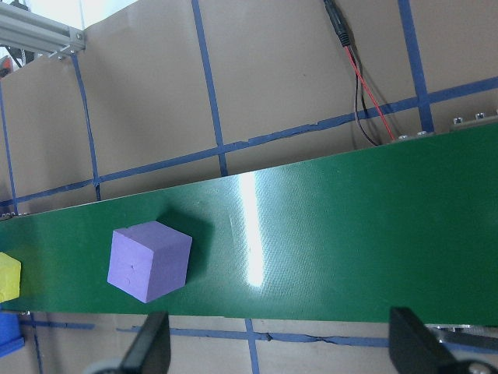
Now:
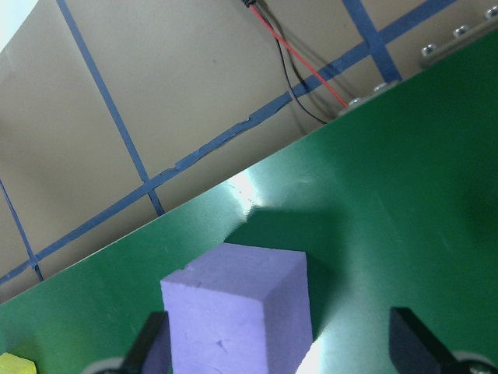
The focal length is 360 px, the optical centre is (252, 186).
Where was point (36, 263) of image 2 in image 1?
[98, 184]
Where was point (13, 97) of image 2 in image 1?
[123, 47]
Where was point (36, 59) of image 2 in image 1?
[154, 24]
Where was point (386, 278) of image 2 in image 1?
[389, 250]
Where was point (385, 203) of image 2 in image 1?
[404, 204]
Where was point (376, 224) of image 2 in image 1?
[394, 215]
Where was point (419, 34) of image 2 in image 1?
[454, 104]
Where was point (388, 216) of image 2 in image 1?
[403, 212]
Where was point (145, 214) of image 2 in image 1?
[211, 170]
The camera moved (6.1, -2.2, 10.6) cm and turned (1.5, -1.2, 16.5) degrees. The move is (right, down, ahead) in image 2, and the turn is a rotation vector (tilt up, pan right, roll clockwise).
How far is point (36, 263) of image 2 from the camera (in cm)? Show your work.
In image 1: (98, 184)
Lens distortion: small
With the camera's turn undone = (98, 184) rotated by (-1.5, 1.2, -16.5) degrees = (114, 236)
Shift in x = 114 - 36 = 78 px
Pixels from centre = 114 - 252 = -138 px
Depth = (focal length * move right - pixels from centre * move ahead) / shift = (360 * 6.1 - (-138) * 10.6) / 78 = (2196 - (-1462.8)) / 78 = 3658.8 / 78 = 46.9 cm
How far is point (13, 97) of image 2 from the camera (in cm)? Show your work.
In image 1: (123, 47)
Lens distortion: small
With the camera's turn undone = (123, 47) rotated by (-1.5, 1.2, -16.5) degrees = (100, 99)
Shift in x = 100 - 13 = 87 px
Pixels from centre = 100 - 252 = -152 px
Depth = (focal length * move right - pixels from centre * move ahead) / shift = (360 * 6.1 - (-152) * 10.6) / 87 = (2196 - (-1611.2)) / 87 = 3807.2 / 87 = 43.8 cm
